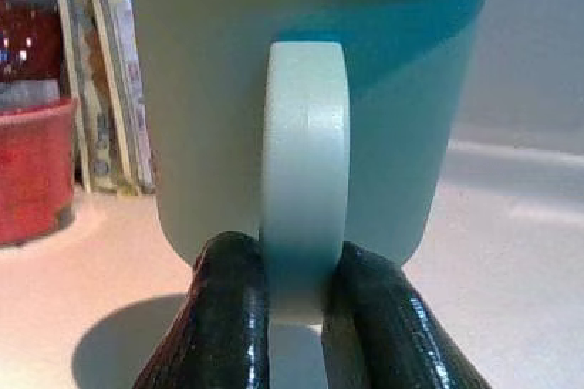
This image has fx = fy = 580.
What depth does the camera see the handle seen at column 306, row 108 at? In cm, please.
9.0 cm

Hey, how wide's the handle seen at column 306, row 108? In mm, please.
13 mm

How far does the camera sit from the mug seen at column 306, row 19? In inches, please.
4.2 in

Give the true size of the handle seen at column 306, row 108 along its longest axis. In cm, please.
4.9 cm

